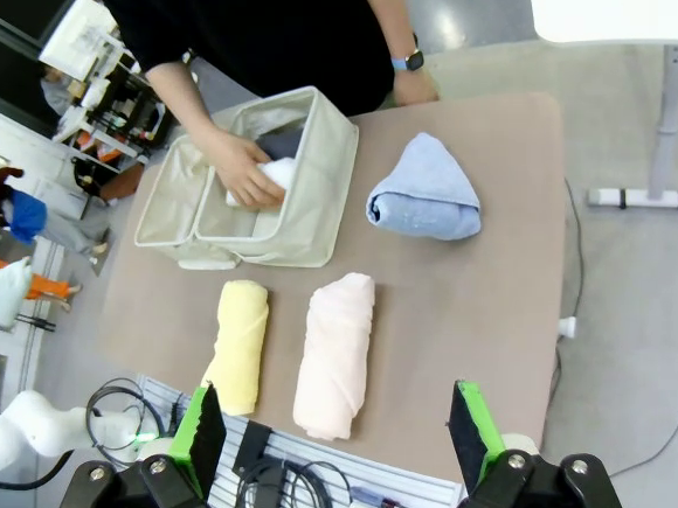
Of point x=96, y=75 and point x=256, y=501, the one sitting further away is point x=96, y=75.
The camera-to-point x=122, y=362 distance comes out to 99.5 centimeters.
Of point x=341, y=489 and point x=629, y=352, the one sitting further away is point x=629, y=352.
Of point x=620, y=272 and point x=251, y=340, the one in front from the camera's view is point x=251, y=340.
